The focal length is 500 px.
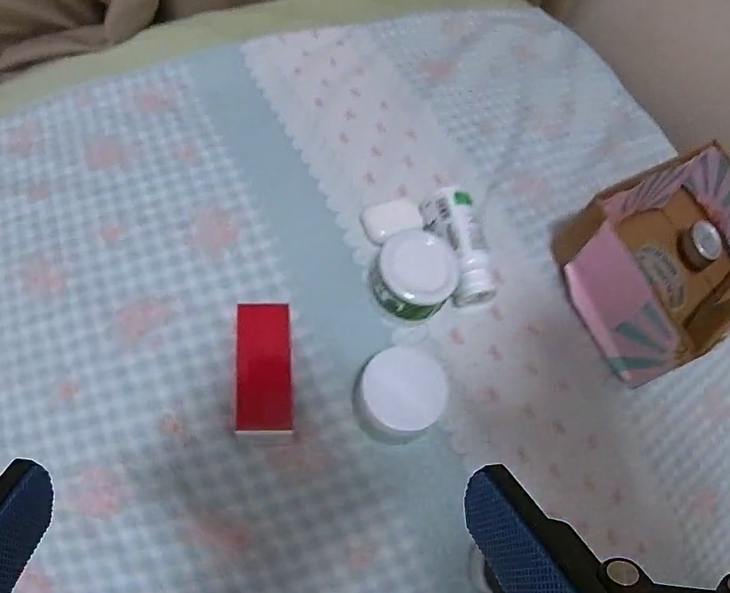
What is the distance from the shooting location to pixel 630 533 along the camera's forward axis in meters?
0.400

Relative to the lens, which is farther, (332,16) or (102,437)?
(332,16)

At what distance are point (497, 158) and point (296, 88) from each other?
0.856 feet

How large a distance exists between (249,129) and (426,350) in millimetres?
316

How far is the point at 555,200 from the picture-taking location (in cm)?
56.5

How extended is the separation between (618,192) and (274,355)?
37.4 cm

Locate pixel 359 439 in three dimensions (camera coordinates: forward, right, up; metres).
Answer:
(0.404, -0.002, -0.119)

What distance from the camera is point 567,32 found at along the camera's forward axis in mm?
766

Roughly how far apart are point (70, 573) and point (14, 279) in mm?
295

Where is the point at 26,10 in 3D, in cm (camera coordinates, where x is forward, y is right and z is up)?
(48.3, -43.8, 41.8)

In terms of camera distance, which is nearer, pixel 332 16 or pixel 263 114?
pixel 263 114

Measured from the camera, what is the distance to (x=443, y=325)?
46.6 cm

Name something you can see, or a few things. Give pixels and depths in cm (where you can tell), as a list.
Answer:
- white-lidded jar (402, 395): 38.5 cm
- cloth (101, 236): 44.4 cm
- red box (263, 369): 37.7 cm
- white lid (414, 277): 42.8 cm
- pink cardboard box (664, 269): 53.3 cm
- small white case (388, 220)

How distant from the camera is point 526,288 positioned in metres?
0.503

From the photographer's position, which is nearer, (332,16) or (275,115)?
(275,115)

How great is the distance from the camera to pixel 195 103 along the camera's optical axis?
543 millimetres

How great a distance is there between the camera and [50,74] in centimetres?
54.7

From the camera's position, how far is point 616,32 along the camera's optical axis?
0.842m
